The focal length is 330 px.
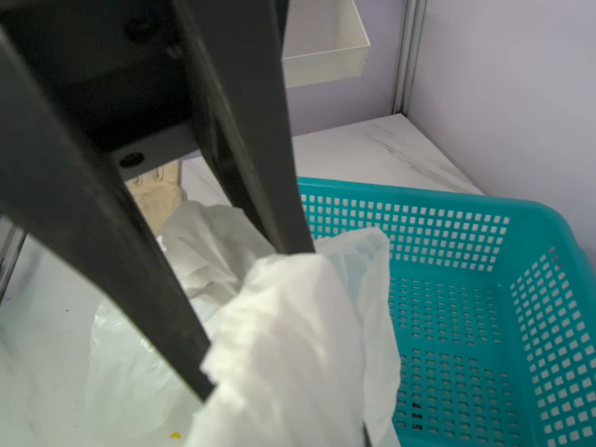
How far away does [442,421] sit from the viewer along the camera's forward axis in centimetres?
30.7

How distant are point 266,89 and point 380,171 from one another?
1.757 feet

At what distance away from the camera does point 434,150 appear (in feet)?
2.012

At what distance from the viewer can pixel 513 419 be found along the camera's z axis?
0.987 feet

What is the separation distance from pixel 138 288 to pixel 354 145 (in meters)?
0.613

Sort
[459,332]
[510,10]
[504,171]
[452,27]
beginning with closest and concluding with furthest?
[459,332], [510,10], [504,171], [452,27]

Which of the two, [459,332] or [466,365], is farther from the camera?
[459,332]

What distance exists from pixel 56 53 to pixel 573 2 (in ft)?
1.646

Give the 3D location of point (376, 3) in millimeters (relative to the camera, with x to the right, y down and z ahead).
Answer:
(148, -385, 600)

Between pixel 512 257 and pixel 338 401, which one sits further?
pixel 512 257

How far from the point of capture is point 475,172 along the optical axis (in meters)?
0.554

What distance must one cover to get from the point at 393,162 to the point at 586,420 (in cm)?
44.1

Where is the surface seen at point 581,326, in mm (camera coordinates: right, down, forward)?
(253, 86, 269)

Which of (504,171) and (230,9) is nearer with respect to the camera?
(230,9)

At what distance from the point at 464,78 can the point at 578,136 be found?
222 mm

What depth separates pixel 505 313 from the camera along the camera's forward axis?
371 millimetres

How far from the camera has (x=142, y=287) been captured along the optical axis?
6.7 centimetres

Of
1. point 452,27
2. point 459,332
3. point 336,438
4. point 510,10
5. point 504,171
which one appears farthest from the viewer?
point 452,27

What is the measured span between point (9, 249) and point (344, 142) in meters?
0.560

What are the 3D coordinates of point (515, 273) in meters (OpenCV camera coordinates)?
(0.264, 0.056, 0.373)

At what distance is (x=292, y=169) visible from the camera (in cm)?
7.7

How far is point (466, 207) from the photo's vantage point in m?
0.365

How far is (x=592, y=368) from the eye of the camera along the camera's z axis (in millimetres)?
250
